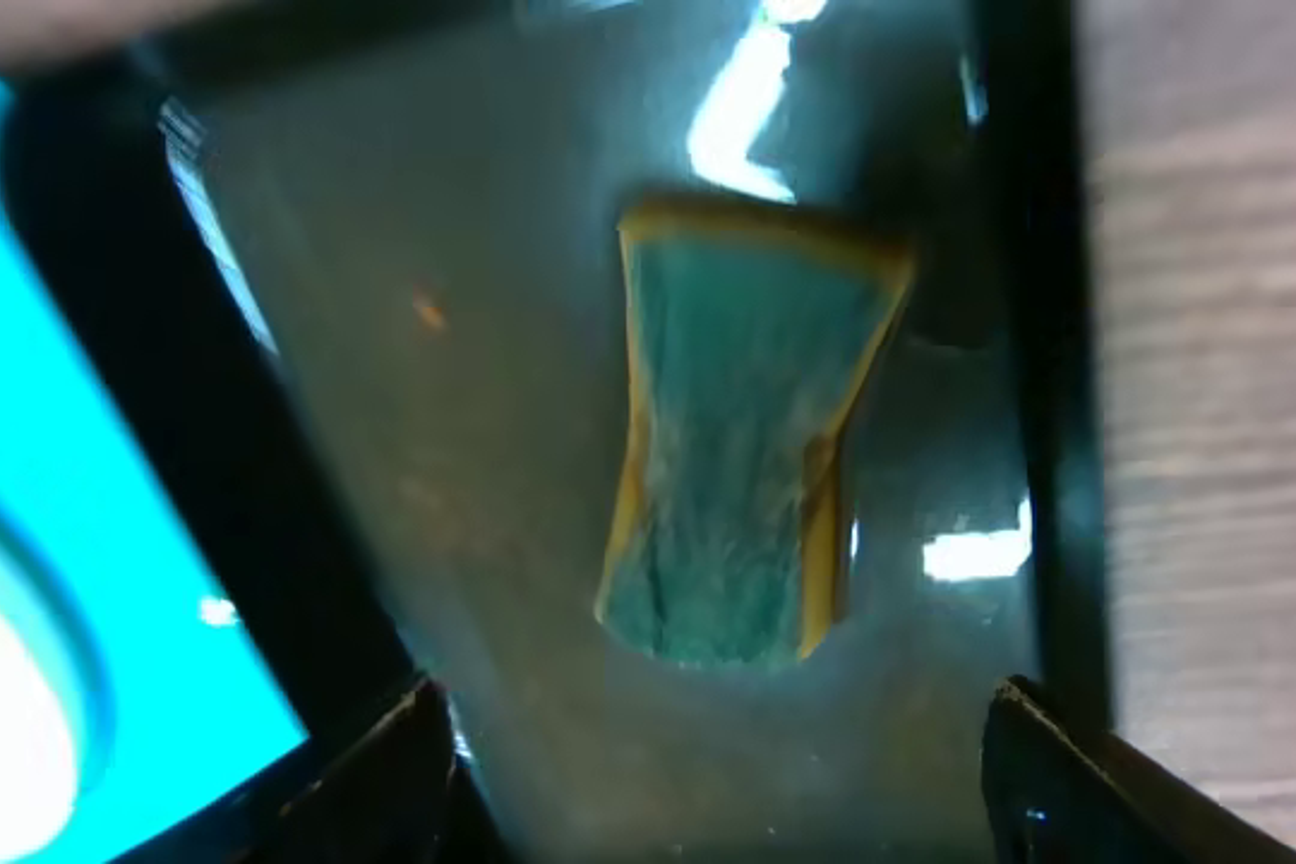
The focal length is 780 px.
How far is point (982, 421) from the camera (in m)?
0.173
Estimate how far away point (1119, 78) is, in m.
0.141
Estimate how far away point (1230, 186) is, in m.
0.145
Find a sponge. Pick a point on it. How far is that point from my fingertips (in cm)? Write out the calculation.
Where the fingertips would meet: pixel (711, 714), depth ≈ 9.5 cm
Sponge: pixel (733, 433), depth ≈ 15.3 cm
Forward = object depth - fingertip depth = 15.3 - 9.5 = 5.8 cm
Right of the fingertips ≈ 0.4 cm
Down from the fingertips ≈ -3.4 cm
Straight-line distance = sqrt(forward^2 + right^2 + down^2) = sqrt(5.8^2 + 0.4^2 + (-3.4)^2) = 6.7 cm
